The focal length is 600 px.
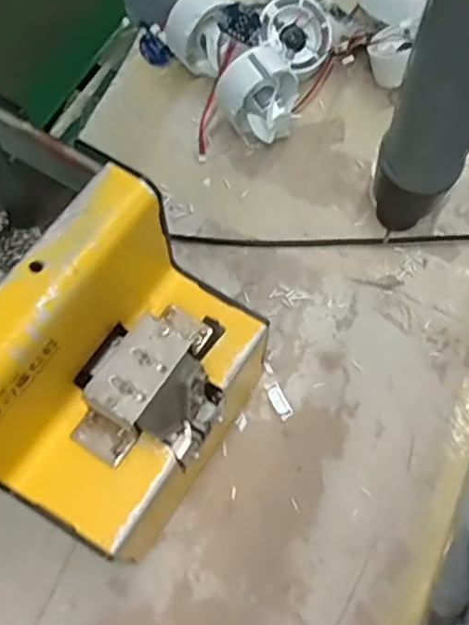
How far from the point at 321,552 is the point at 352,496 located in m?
0.034

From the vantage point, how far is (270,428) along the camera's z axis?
1.123 feet

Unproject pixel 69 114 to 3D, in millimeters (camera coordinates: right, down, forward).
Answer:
(-119, -144, 451)

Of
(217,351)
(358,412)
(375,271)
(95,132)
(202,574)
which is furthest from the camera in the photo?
(95,132)

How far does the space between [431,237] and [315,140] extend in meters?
0.108

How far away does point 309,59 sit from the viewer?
1.434 feet

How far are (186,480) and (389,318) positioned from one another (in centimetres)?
15.8

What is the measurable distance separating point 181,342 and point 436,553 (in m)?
0.182

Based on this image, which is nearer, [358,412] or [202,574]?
[202,574]

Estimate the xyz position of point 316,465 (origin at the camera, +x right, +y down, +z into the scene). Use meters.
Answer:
(0.046, 0.087, 0.333)

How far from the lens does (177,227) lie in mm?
404

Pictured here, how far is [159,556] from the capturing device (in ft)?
1.035

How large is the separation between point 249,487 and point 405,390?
4.27 inches

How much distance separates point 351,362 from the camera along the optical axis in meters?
0.357

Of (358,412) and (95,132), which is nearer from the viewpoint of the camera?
(358,412)

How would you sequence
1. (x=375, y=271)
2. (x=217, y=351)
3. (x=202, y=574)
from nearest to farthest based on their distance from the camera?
(x=217, y=351), (x=202, y=574), (x=375, y=271)

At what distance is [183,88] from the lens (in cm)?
45.3

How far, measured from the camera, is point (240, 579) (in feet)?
1.015

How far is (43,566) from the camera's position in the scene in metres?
0.316

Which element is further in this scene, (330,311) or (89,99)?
(89,99)

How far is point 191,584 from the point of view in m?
0.309

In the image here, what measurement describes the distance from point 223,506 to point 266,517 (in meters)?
0.024

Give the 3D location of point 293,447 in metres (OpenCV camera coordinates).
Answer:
(0.034, 0.077, 0.338)
